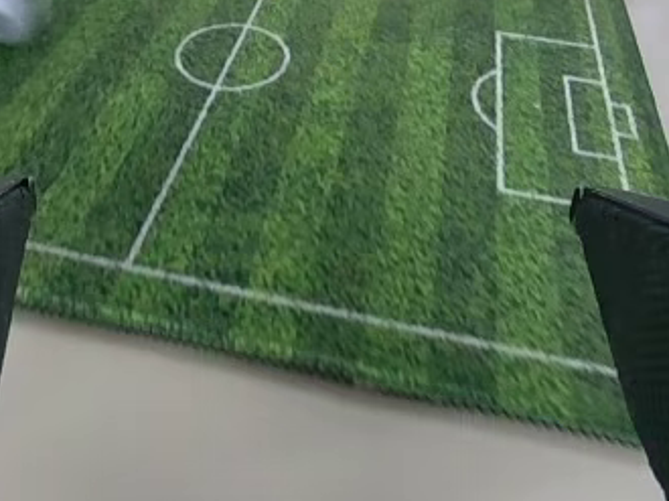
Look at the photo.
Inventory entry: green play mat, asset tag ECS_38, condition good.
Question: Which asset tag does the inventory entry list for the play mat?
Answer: The asset tag listed is ECS_38.

Question: Estimate, in the real 3D scene, the distance from the surface at (179, 49) to the surface at (268, 293). (Unit: centimeters) Digits only.
Answer: 9.7

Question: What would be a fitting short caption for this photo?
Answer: Mat printed like a soccer field

Question: Any idea how far the surface at (562, 487) is from the point located at (7, 3) (centimeters)? Digits only.
Answer: 19.0

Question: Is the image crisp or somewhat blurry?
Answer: Somewhat blurry

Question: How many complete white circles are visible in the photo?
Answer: There is one complete white circle.

